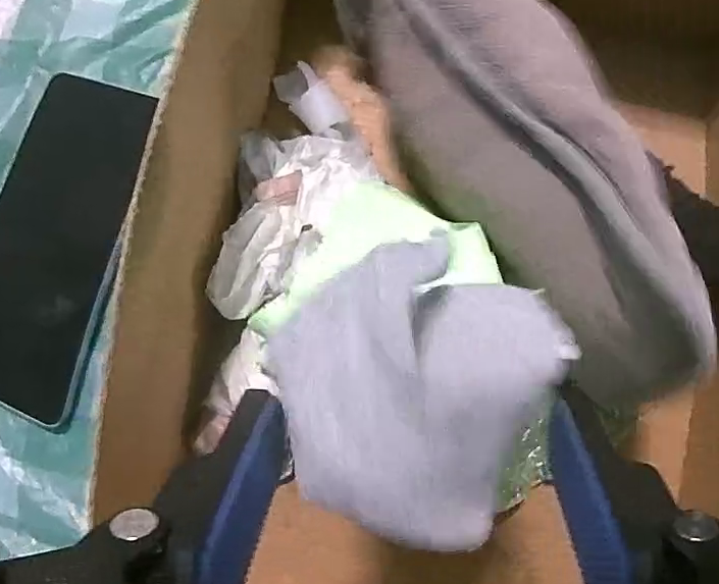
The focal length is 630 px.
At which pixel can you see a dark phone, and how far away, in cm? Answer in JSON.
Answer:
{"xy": [49, 249], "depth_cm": 26.5}

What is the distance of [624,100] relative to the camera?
277mm

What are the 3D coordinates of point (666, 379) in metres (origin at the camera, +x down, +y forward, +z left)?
(0.031, 0.189, -0.101)

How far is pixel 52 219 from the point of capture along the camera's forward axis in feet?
0.88

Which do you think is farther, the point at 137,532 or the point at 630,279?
the point at 630,279

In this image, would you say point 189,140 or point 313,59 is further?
point 313,59

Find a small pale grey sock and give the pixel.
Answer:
(416, 422)

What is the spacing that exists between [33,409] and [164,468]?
9.6 centimetres

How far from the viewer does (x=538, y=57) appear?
0.20 metres

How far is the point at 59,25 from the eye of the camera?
28.3 centimetres

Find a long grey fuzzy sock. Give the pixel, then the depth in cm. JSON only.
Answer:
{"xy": [518, 157], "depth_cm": 20.1}

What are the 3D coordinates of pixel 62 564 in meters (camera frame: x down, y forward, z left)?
(0.041, 0.080, 0.045)

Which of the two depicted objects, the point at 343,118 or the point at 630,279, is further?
the point at 343,118

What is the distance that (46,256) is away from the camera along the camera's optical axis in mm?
265

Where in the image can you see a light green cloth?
(406, 228)

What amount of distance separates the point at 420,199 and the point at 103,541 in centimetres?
21.1

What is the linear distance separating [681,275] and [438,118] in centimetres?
10.3

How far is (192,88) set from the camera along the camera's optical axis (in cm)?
18.1

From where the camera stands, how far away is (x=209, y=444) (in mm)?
226

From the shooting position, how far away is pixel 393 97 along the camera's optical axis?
0.24 meters

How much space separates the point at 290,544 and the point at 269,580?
0.02m
